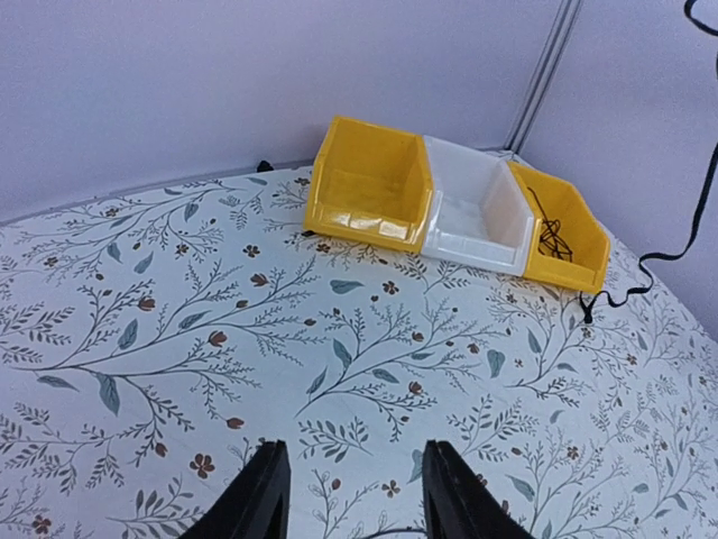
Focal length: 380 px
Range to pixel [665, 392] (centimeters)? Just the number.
34.1
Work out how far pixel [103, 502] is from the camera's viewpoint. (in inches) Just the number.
7.0
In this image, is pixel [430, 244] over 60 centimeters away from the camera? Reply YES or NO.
NO.
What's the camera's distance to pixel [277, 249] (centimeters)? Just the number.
37.9
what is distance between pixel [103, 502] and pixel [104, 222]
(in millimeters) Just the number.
286
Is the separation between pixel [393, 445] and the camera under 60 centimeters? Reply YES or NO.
YES.
